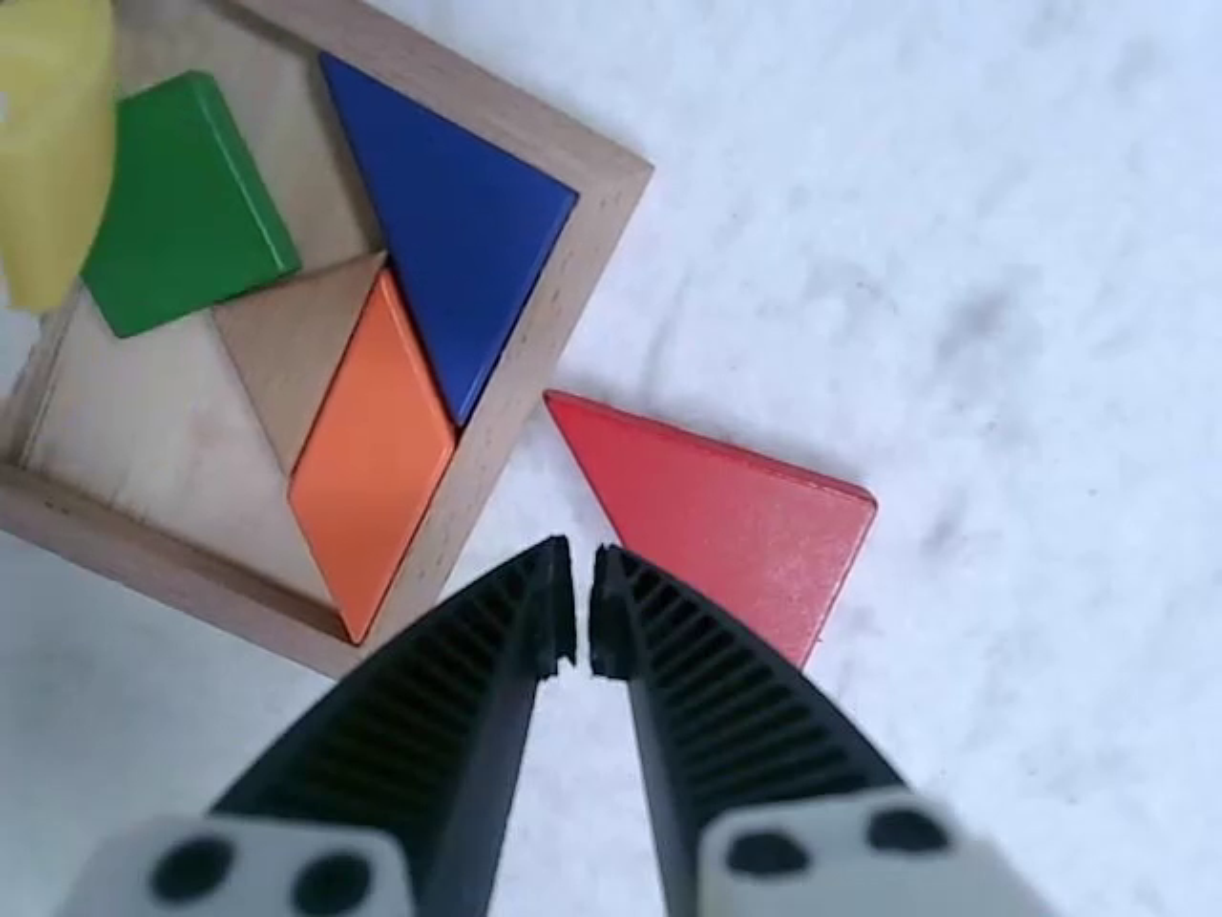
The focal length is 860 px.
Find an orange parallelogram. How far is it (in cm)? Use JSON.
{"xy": [375, 459], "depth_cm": 16.4}
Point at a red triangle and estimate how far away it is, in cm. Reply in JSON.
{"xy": [736, 518], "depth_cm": 17.3}
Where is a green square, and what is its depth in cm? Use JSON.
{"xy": [180, 199], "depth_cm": 15.1}
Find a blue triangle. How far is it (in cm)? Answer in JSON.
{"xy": [449, 199], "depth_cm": 15.2}
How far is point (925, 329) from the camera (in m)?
0.170
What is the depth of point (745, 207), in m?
0.162
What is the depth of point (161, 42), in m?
0.148
